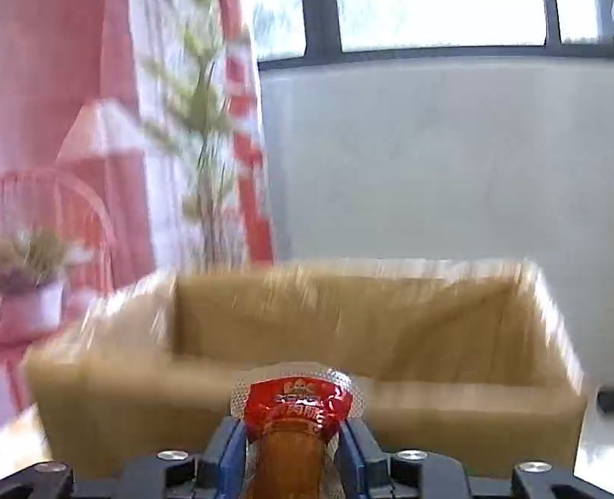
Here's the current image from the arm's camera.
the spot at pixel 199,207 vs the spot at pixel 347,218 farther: The spot at pixel 347,218
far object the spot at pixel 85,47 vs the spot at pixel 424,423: The spot at pixel 85,47
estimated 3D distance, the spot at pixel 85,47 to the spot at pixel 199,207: 0.5 m
